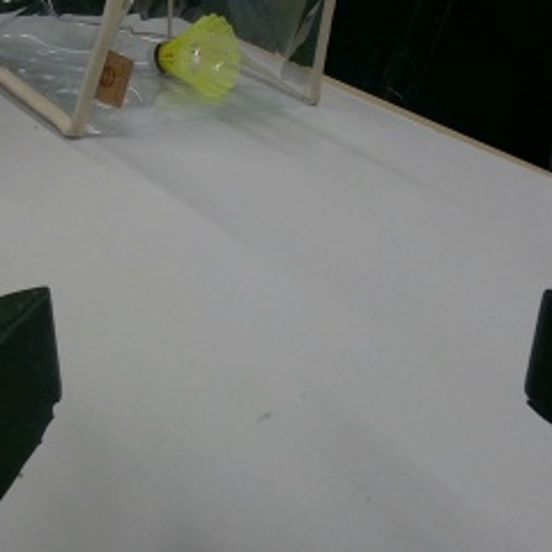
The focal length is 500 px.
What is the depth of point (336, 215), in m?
0.306
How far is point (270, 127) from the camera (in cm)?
40.8
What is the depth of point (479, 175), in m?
0.405
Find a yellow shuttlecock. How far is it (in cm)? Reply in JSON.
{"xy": [198, 56], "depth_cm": 42.1}
